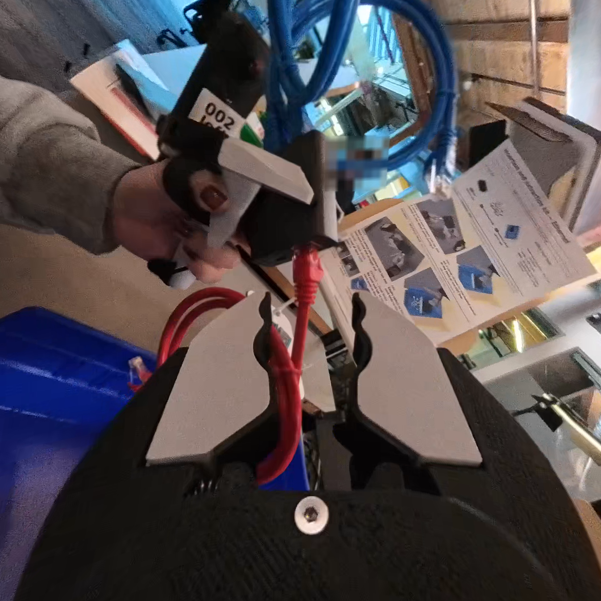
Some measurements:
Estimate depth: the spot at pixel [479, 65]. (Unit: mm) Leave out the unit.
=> 4227
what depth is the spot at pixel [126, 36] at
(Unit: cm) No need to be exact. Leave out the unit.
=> 263
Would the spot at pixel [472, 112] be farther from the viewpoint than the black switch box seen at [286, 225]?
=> Yes.
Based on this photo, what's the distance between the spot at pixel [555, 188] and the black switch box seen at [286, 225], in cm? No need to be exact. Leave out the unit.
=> 58
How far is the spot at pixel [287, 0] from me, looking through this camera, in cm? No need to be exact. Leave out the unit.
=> 14
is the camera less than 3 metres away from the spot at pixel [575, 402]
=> No.
